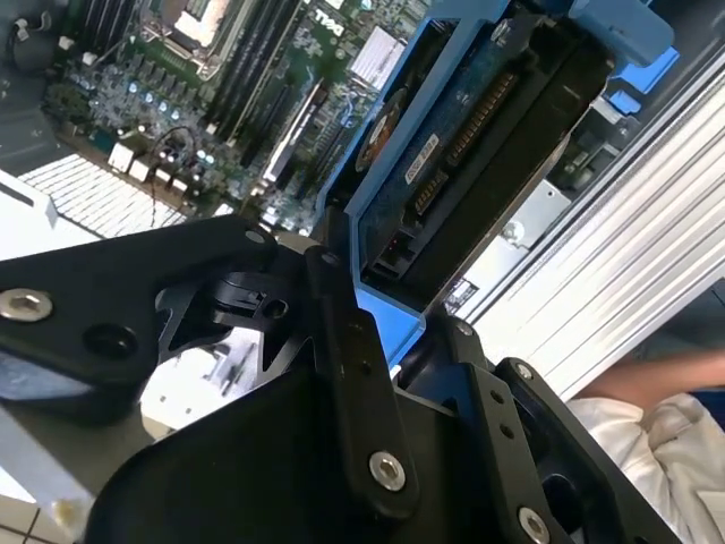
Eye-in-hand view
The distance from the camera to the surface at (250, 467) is 6.4 centimetres.
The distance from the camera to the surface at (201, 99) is 40.7 centimetres.
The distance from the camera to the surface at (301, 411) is 7.7 centimetres.
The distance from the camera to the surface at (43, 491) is 6.1 centimetres.
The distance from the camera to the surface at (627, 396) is 78.0 centimetres.
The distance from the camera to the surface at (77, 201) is 34.2 centimetres.
